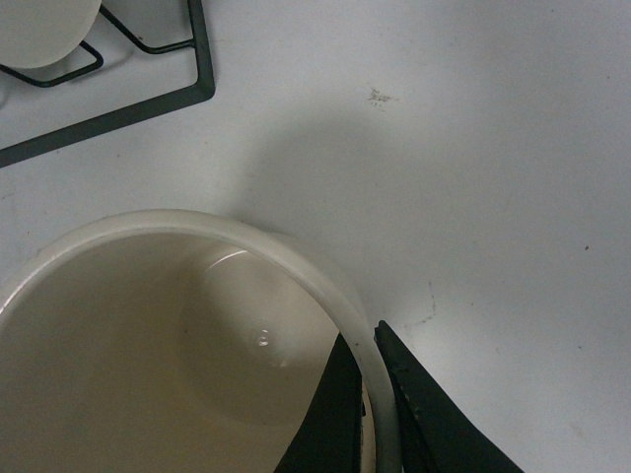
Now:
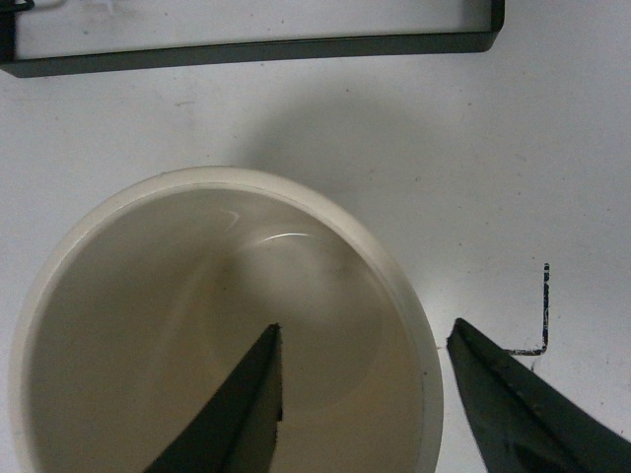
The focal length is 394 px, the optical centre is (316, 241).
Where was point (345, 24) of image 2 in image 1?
[106, 106]
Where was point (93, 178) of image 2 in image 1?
out of view
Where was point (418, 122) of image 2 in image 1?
[172, 168]
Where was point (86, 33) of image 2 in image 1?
out of view
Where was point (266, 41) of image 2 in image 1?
[49, 135]
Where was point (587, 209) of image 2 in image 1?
[308, 206]
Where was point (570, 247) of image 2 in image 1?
[302, 241]
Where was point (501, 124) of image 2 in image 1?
[232, 154]
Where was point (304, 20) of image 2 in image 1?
[78, 111]
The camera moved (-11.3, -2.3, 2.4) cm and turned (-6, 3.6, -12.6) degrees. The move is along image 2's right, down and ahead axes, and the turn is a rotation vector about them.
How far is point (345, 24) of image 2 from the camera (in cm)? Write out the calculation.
Same point in image 1: (106, 106)
Lens distortion: small
Corrected for the turn = (106, 106) rotated by (6, -3.6, 12.6) degrees = (104, 2)
Parallax in x = 104 - 345 = -241 px
Pixels from centre = 104 - 316 = -212 px
Depth = (focal length × move right - pixels from centre × move ahead) / parallax = (394 × (-11.3) - (-212) × 2.4) / (-241) = (-4452.2 - (-508.8)) / (-241) = -3943.4 / (-241) = 16.4 cm
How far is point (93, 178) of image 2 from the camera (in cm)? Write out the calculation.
Same point in image 1: out of view, so can't triangulate
Depth by eye ≈ 18.2 cm
